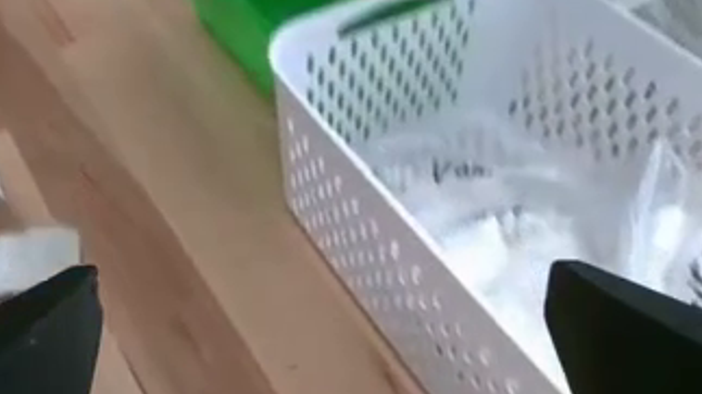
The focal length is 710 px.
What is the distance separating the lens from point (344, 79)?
308mm

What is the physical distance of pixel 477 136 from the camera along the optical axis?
36.6 cm

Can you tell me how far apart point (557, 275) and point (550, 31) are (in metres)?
0.248

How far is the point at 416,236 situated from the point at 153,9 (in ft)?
0.895

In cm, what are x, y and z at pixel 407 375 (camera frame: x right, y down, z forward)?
(2.1, 6.9, 28.0)

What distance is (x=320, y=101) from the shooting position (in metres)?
0.309

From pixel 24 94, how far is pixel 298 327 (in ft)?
0.650

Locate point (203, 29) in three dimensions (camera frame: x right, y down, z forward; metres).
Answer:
(-0.088, -0.099, 0.405)

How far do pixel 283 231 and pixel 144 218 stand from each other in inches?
2.51

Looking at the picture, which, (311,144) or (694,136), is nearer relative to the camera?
(311,144)

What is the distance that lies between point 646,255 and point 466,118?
16.3 cm

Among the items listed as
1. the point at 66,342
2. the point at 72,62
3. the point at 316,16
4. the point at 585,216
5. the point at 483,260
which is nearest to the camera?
the point at 66,342

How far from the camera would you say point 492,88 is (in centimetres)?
36.8

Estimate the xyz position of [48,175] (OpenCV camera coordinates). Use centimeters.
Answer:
(-14.5, -1.0, 32.2)

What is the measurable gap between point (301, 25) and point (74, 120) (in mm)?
146

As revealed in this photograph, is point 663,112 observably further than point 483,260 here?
Yes

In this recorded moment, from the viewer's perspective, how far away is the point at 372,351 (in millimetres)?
284

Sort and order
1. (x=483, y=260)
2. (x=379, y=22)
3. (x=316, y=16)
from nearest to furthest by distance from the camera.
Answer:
(x=483, y=260), (x=316, y=16), (x=379, y=22)

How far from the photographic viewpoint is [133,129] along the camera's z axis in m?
0.347

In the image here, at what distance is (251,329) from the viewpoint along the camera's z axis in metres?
0.283

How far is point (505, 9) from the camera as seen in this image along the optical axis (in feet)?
1.106

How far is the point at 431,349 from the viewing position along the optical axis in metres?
0.250

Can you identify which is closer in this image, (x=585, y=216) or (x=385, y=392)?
(x=385, y=392)
